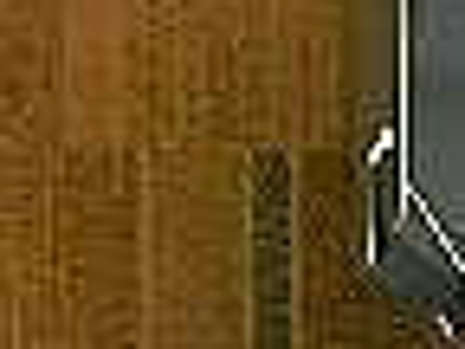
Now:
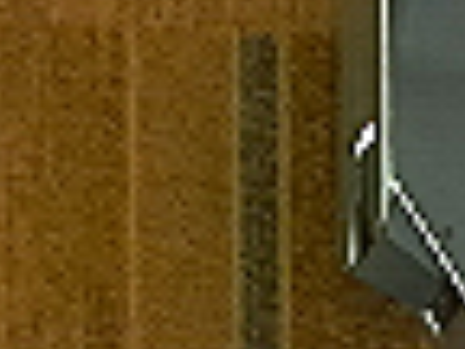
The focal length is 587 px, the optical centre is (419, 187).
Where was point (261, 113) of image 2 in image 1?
[274, 230]
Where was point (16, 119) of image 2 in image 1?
[30, 247]
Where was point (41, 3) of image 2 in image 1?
[55, 128]
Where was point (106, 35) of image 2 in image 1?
[119, 158]
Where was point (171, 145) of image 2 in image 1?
[184, 265]
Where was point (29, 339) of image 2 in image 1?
out of view
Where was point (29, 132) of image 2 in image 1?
[44, 258]
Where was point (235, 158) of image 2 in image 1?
[248, 276]
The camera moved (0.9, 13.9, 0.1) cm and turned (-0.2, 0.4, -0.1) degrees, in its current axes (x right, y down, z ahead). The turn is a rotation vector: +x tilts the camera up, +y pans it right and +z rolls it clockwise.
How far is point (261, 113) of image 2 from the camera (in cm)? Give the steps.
In image 1: (274, 230)
Lens distortion: small
Without the rotation = (274, 230) rotated by (0.2, -0.4, 0.1) degrees = (270, 228)
Disparity in y = 228 - 113 = 115 px
Pixels from centre = 228 - 187 = 41 px
Depth = (focal length * move down - pixels from centre * move ahead) / disparity = (587 * 13.9 - 41 * 0.1) / 115 = (8159.3 - 4.1) / 115 = 8155.2 / 115 = 70.9 cm
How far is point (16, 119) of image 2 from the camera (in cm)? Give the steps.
In image 1: (30, 247)
Lens distortion: small
Without the rotation = (30, 247) rotated by (0.2, -0.4, 0.1) degrees = (24, 245)
Disparity in y = 245 - 119 = 126 px
Pixels from centre = 245 - 187 = 58 px
Depth = (focal length * move down - pixels from centre * move ahead) / disparity = (587 * 13.9 - 58 * 0.1) / 126 = (8159.3 - 5.8) / 126 = 8153.5 / 126 = 64.7 cm
